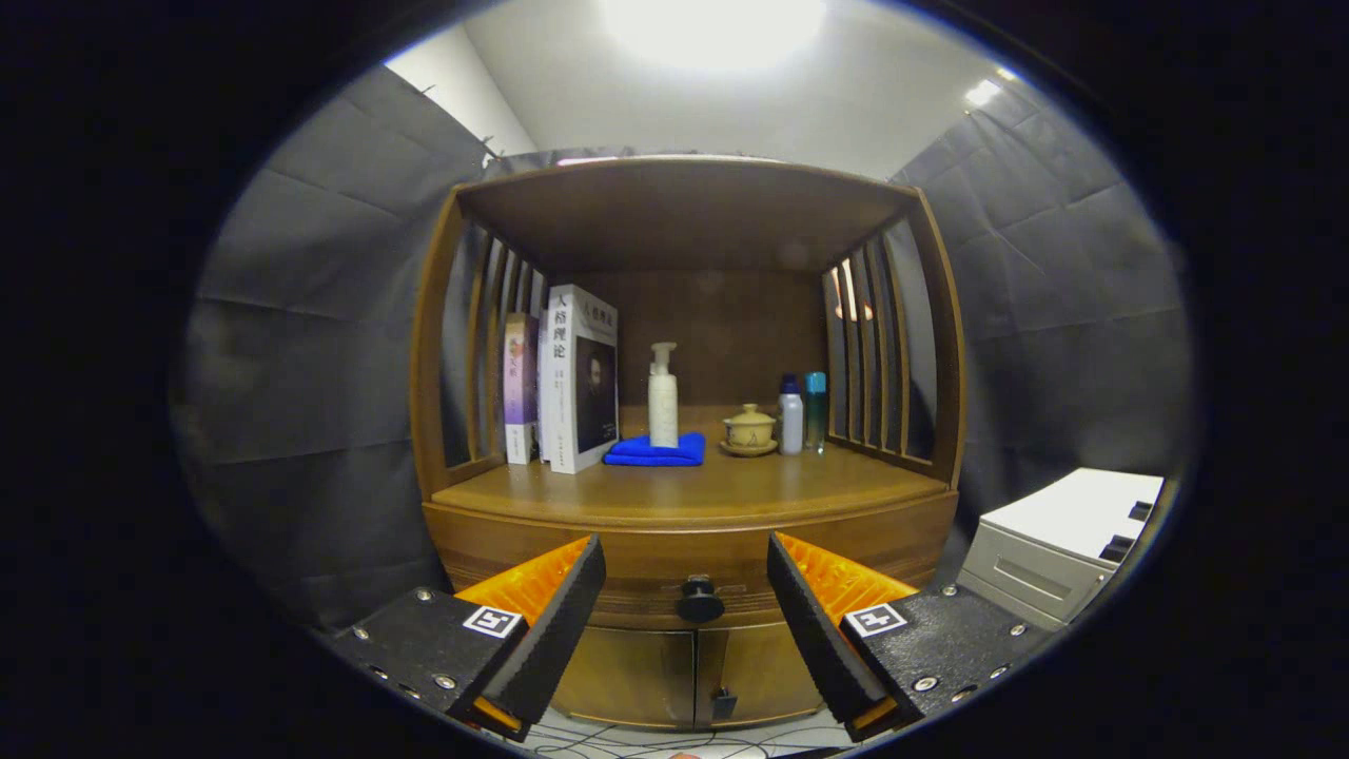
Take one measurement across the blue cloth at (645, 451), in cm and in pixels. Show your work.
Real span ≈ 14.9 cm
Endpoints: (607, 453), (704, 448)
Span in pixels = √((704 - 607)² + (453 - 448)²) = 97 px
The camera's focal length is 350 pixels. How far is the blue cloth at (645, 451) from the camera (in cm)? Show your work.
Distance from the camera = focal length × real span / span in pixels = 350 × 14.9 / 97 = 53.8 cm
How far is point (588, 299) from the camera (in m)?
0.502
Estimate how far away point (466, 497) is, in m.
0.294
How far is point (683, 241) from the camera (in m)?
0.505
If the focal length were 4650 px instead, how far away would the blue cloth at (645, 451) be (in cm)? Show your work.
Distance from the camera = focal length × real span / span in pixels = 4650 × 14.9 / 97 = 714.3 cm
